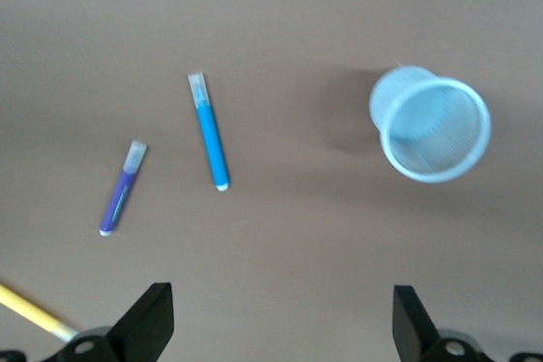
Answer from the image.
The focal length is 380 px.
the blue marker at 209,142 fingertip range	0.279 m
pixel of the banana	Not in the image
